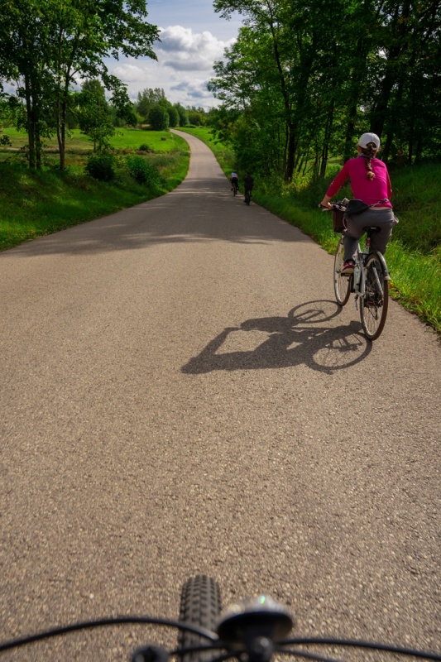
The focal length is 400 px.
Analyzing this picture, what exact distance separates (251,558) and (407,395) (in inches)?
86.9

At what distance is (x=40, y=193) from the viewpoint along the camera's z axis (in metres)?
14.2

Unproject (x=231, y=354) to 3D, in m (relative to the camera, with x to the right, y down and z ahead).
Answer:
(0.11, 0.25, 4.26)

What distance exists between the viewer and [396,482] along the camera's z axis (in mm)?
2494

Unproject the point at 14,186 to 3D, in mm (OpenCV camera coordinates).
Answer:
(-6902, -4837, 13406)

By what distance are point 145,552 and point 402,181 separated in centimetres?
1452

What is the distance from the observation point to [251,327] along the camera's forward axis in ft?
16.4

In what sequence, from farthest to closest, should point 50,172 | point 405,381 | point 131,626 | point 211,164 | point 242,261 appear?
point 211,164, point 50,172, point 242,261, point 405,381, point 131,626

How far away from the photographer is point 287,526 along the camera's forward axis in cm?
214

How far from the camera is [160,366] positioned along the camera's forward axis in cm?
394

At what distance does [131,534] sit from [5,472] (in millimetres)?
1002

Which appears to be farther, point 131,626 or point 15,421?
point 15,421

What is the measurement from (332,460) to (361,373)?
143 centimetres

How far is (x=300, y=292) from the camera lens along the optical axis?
6.46m

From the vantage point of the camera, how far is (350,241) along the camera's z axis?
17.0ft

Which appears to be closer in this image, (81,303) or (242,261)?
(81,303)

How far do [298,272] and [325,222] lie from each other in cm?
589

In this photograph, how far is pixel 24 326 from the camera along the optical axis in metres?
4.84

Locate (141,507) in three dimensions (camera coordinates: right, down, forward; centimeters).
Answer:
(-44, 99, 224)

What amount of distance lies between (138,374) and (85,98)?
18628 mm

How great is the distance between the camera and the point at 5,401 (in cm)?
327

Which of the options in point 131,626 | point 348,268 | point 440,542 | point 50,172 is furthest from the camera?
point 50,172

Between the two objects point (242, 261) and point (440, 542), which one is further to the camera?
point (242, 261)
